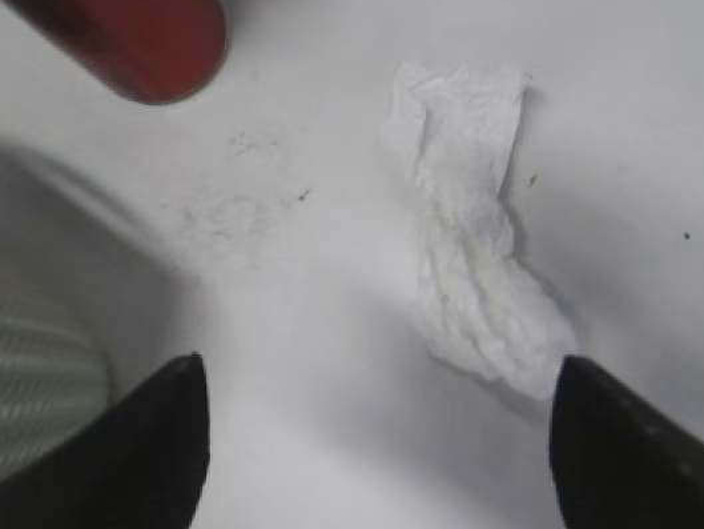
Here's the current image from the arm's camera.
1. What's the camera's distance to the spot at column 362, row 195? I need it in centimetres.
Approximately 24.0 cm.
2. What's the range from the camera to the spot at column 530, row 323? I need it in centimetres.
Approximately 22.2 cm.
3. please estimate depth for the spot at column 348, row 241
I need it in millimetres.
Approximately 237 mm.
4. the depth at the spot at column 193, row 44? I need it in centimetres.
Approximately 23.3 cm.
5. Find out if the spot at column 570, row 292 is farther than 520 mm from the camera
No.
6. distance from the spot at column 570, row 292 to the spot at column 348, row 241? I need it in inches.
Approximately 3.2 in.
